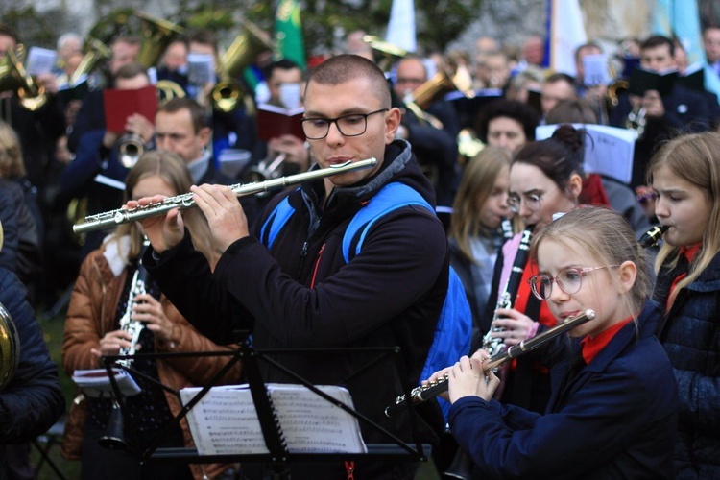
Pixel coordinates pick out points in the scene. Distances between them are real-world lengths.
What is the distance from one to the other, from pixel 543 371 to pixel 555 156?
55.0 inches

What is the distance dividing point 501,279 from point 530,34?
73.5 ft

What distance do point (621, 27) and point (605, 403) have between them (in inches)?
1036

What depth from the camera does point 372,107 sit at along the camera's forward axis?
652cm

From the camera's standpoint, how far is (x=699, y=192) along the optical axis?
699 centimetres

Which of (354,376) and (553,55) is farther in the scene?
(553,55)

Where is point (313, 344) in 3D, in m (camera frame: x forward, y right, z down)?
(5.89, -0.14, 0.31)

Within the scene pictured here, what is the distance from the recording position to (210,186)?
6301 millimetres

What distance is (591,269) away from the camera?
5723mm

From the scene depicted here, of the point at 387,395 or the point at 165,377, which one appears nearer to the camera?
the point at 387,395

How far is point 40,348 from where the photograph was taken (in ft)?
24.3

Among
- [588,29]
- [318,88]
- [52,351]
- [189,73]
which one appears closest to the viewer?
[318,88]

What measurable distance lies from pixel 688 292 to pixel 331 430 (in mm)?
1703

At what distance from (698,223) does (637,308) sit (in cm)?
127

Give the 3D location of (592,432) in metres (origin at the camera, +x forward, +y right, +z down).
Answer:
(5.35, 0.63, 0.52)

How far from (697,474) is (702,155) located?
1.22 metres

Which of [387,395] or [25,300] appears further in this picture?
[25,300]

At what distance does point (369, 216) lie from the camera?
20.6ft

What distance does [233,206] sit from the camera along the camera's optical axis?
617cm

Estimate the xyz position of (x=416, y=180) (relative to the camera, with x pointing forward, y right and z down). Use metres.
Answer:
(6.63, 0.19, -0.20)

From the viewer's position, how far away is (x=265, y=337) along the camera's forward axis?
6.52 metres

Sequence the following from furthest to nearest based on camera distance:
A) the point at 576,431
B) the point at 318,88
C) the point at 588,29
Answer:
the point at 588,29 → the point at 318,88 → the point at 576,431

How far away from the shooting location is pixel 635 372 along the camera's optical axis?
5.39 meters
